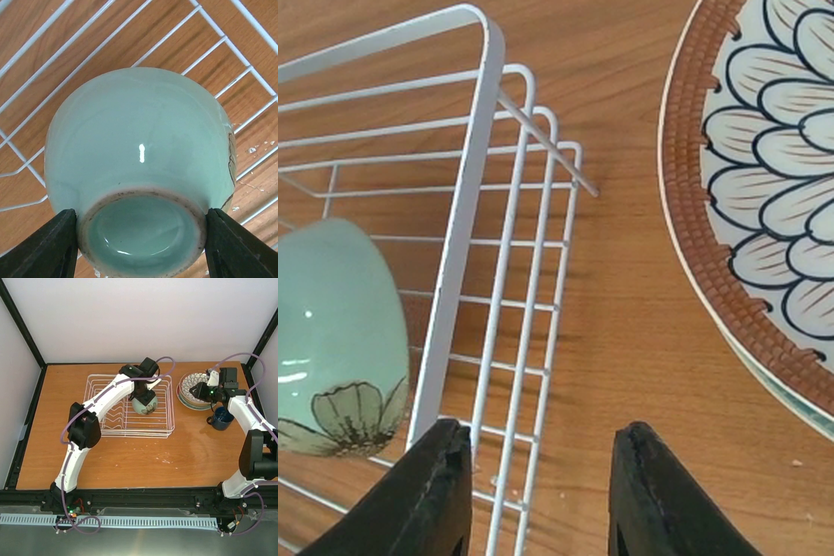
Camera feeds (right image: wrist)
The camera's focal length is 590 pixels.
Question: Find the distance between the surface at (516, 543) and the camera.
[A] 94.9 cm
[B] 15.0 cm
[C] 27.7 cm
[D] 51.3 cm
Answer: C

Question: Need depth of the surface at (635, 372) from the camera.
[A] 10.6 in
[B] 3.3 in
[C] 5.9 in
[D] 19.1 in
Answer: A

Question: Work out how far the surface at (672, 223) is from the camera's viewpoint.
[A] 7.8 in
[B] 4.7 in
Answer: A

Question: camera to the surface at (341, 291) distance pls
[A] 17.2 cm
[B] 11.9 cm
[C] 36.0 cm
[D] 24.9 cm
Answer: D

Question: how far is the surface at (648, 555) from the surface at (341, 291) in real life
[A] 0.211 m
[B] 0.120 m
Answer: A

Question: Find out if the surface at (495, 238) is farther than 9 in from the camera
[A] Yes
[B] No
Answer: A

